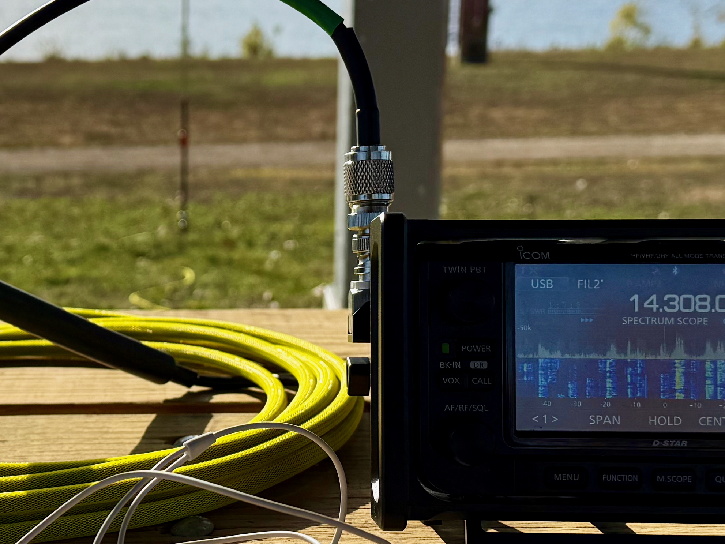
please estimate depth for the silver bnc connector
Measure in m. Approximately 0.593 m.
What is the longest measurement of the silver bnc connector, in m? Looks like 0.065 m.
